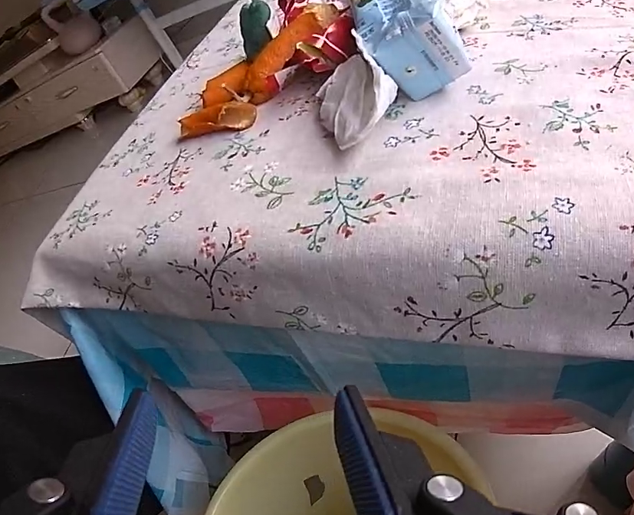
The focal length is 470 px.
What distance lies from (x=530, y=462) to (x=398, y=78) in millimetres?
459

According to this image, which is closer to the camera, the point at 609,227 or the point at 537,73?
the point at 609,227

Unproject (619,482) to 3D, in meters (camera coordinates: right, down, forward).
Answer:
(0.326, 0.221, 0.375)

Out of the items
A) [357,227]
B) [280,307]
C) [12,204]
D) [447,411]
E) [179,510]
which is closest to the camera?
[357,227]

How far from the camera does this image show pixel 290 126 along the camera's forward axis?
29.0 cm

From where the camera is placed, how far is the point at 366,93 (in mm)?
247

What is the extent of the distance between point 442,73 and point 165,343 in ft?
0.87

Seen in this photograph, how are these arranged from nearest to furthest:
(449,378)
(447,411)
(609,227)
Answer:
(609,227) → (449,378) → (447,411)

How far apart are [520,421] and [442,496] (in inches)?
11.09

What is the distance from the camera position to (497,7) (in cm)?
31.6

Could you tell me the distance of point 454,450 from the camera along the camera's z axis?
0.29 meters

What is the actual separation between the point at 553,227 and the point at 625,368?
0.12 metres

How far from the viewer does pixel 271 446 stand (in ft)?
1.11

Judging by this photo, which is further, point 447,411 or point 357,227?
point 447,411

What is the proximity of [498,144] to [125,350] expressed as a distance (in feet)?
1.00

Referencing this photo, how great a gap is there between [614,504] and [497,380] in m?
0.33

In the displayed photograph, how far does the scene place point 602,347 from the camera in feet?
0.58

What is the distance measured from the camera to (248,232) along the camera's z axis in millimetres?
227

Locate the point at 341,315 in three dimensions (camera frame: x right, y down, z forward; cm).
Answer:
(1.2, 2.7, 22.0)

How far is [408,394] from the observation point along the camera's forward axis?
0.30 m

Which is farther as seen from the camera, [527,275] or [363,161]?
[363,161]

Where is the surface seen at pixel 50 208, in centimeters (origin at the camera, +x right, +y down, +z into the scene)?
(-90.2, -18.2, 142.9)

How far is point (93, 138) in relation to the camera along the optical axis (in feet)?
5.51
